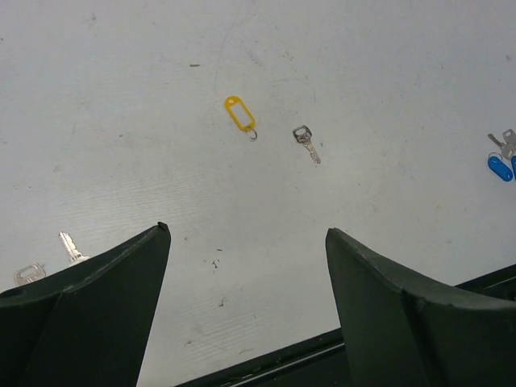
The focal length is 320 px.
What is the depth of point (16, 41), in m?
0.335
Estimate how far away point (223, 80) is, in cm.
38.8
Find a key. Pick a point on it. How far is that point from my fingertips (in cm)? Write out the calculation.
Where the fingertips would meet: at (245, 233), depth: about 14.9 cm
Key: at (303, 137), depth: about 40.2 cm
Ahead = object depth - fingertip depth = 40.2 - 14.9 = 25.3 cm
Right of the fingertips: about 6.5 cm
Down from the fingertips: about -9.3 cm
Straight-line distance = sqrt(ahead^2 + right^2 + down^2) = sqrt(25.3^2 + 6.5^2 + (-9.3)^2) = 27.7 cm
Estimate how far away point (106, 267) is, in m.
0.094
